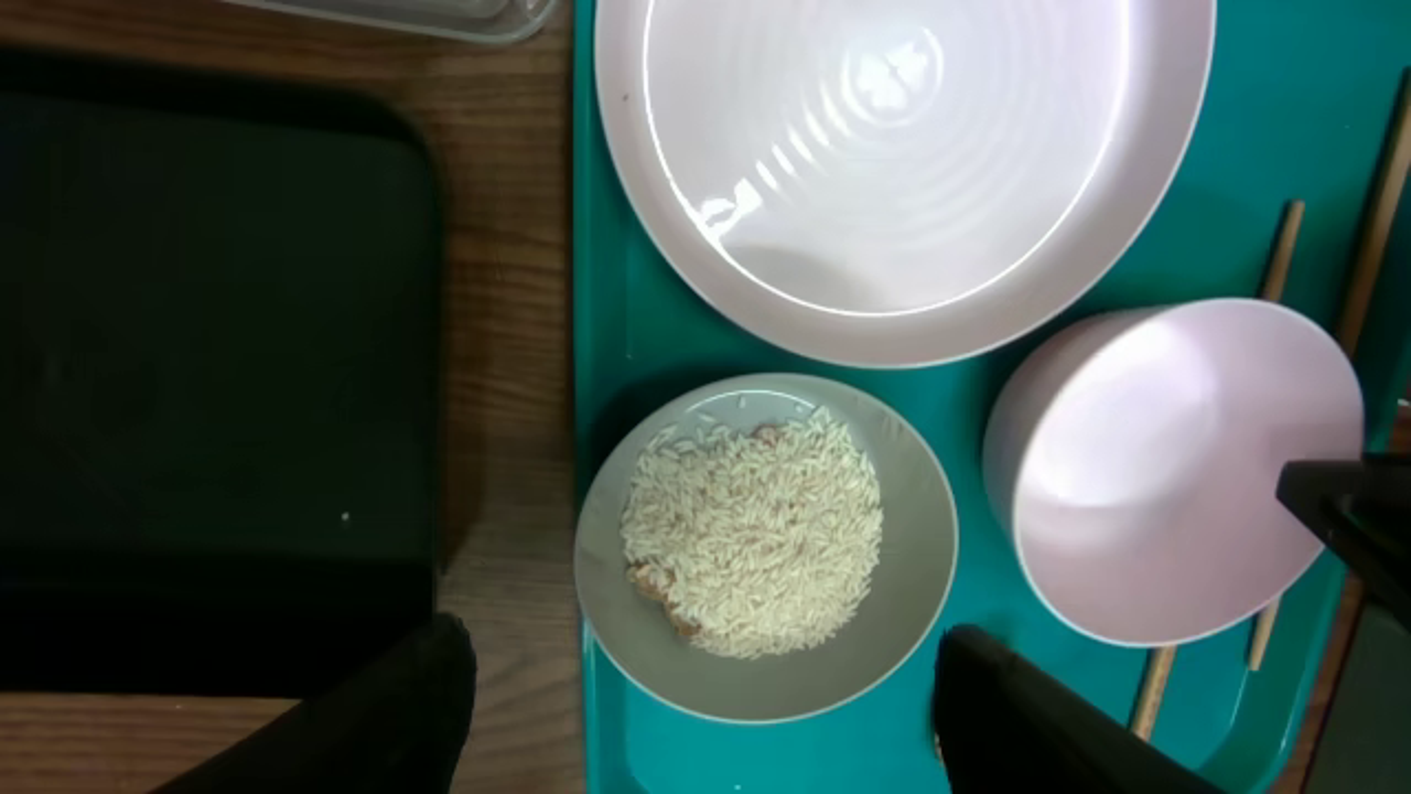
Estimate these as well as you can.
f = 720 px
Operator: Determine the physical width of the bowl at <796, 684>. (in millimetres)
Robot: 120 mm
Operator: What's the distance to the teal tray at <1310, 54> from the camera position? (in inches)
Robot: 9.5 in
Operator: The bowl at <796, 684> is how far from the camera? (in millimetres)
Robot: 247 mm
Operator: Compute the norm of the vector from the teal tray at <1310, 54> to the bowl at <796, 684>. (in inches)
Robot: 10.9 in
